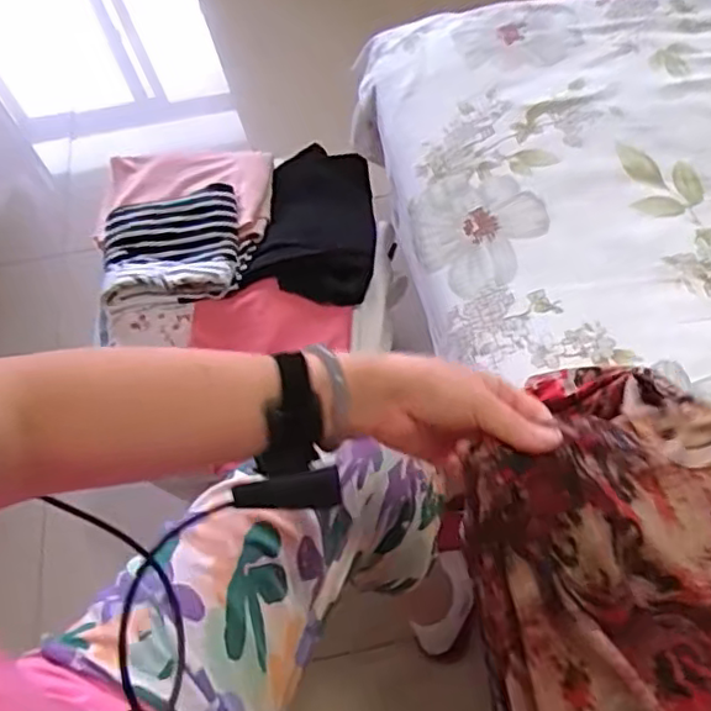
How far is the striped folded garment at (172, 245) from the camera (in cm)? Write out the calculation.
Edge pixels: (98, 243), (242, 243)
Actual size ≈ 18.1 cm
Size in the image = 242 - 98 = 144 px
Focal length ≈ 720 px
Depth = focal length * actual size / size in the image = 720 * 18.1 / 144 = 90.5 cm
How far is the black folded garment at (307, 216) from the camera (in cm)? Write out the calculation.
Edge pixels: (355, 153), (319, 304)
Actual size ≈ 20.3 cm
Size in the image = sqrt((355 - 319)^2 + (304 - 153)^2) = 155 px
Depth = focal length * actual size / size in the image = 720 * 20.3 / 155 = 94.3 cm
